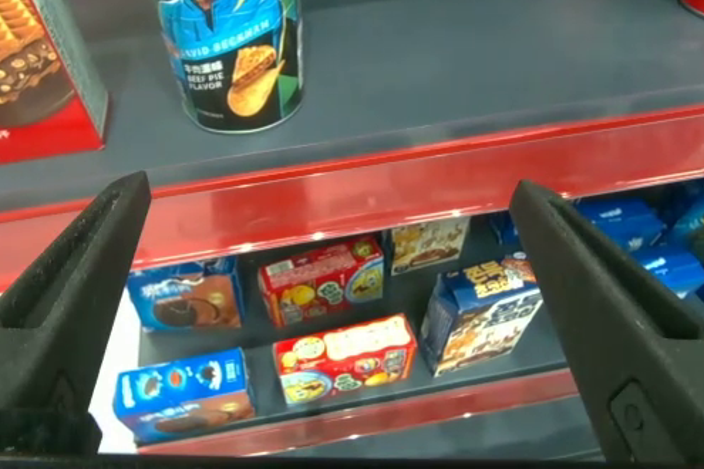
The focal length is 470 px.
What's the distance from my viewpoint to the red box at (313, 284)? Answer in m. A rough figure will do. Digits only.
0.53
